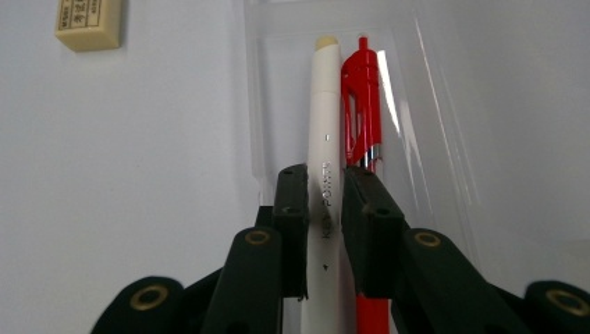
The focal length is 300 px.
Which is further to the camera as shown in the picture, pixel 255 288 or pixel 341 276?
pixel 341 276

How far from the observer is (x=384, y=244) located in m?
0.069

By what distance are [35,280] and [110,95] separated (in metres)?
0.082

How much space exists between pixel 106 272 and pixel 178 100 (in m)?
0.077

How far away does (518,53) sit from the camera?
5.57 inches

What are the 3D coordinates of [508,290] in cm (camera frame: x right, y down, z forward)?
(8.0, 4.6, 11.3)

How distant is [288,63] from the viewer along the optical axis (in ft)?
0.465

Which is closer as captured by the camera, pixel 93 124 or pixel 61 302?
pixel 61 302

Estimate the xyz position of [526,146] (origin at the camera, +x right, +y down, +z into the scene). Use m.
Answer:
(0.100, -0.009, 0.129)

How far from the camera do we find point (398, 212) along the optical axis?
70mm

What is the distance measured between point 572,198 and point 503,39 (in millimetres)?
78

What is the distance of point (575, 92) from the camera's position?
0.444 ft

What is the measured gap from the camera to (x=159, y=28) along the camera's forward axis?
0.487ft

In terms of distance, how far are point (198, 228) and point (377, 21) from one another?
127 millimetres

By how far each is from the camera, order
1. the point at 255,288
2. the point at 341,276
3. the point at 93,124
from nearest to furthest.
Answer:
the point at 255,288 → the point at 341,276 → the point at 93,124

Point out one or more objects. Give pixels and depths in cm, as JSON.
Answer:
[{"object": "white pen", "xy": [327, 117], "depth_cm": 9.8}, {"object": "tray", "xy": [433, 139], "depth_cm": 13.0}, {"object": "red pen", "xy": [362, 105], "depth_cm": 12.2}]

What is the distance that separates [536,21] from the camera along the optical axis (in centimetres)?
14.6

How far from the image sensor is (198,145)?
13.1cm
